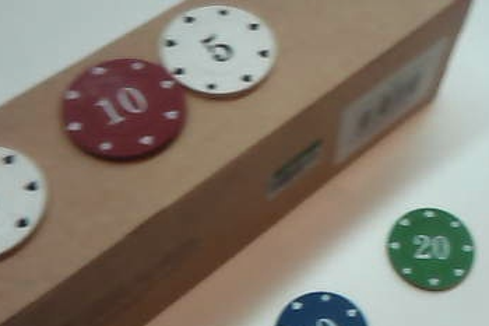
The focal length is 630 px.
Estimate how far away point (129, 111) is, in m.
0.203
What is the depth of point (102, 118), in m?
0.201
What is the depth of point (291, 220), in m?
0.270
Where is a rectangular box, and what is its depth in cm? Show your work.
Pixel: (362, 4)
Opposite edges: (43, 82), (199, 280)
Apparent size = sqrt((199 - 43)^2 + (280 - 82)^2) = 252 px
Real size ≈ 8.7 cm
Depth = focal length * real size / apparent size = 630 * 8.7 / 252 = 21.8 cm
